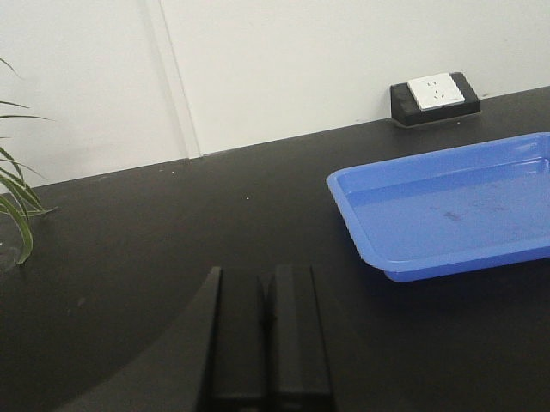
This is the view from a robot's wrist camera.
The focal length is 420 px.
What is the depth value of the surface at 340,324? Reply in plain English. The distance from the camera to the surface at 340,324 comes out to 3.5 inches.
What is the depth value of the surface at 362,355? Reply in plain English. The distance from the camera to the surface at 362,355 comes out to 3.1 inches.
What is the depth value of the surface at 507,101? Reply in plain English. The distance from the camera to the surface at 507,101 comes out to 33.5 inches.
